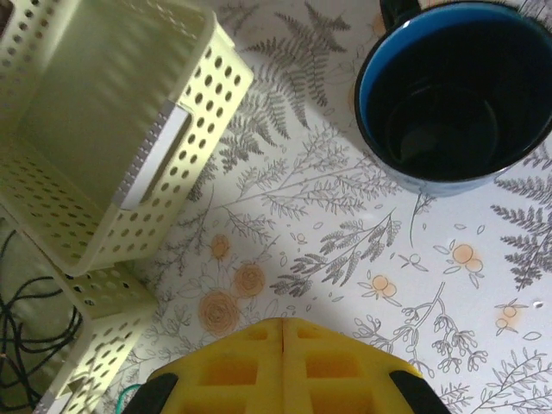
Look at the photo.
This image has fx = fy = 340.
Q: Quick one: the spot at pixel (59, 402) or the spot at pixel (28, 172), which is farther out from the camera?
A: the spot at pixel (28, 172)
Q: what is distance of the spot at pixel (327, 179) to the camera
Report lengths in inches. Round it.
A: 10 inches
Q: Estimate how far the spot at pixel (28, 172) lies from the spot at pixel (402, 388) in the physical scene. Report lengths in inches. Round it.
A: 15 inches
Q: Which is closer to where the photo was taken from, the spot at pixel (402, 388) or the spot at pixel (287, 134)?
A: the spot at pixel (402, 388)
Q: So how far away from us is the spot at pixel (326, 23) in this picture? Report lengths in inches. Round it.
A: 11 inches
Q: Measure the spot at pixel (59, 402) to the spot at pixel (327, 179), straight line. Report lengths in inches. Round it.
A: 10 inches
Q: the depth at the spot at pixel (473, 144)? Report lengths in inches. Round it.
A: 9 inches
